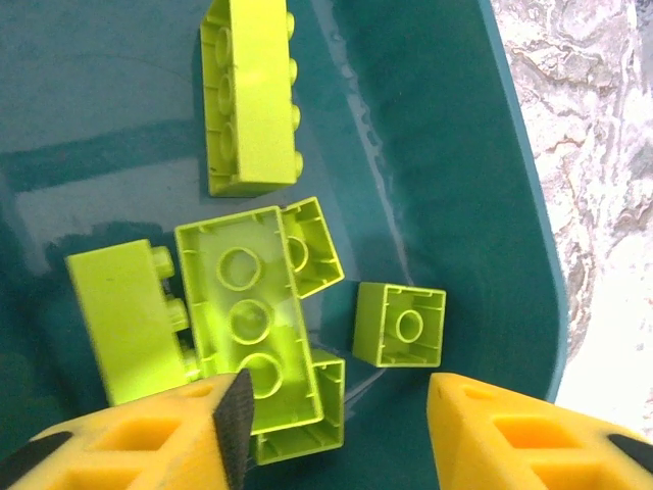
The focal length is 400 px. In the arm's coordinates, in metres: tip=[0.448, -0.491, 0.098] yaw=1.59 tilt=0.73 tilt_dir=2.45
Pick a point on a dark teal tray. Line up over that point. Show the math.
Dark teal tray: pixel (439, 153)
Spot straight below the gripper: (271, 364)
Gap right in the image ≈ 0.064 m
Gap up in the image ≈ 0.076 m
Image right, in the arm's axes = (cos(yaw), sin(yaw)) = (cos(1.59), sin(1.59)) = (-0.019, 1.000)
Image up, in the arm's axes = (-sin(yaw), cos(yaw)) = (-1.000, -0.019)
Move = gap right × image right + gap up × image up = 0.064 × (-0.019, 1.000) + 0.076 × (-1.000, -0.019) = (-0.077, 0.063) m
New position = tip + move = (0.448, -0.491) + (-0.077, 0.063) = (0.371, -0.428) m
Distance to move = √((-0.077)² + 0.063²) = 0.099 m
Lined up before the move (within 0.02 m)? 0.099 ≥ 0.02, so no
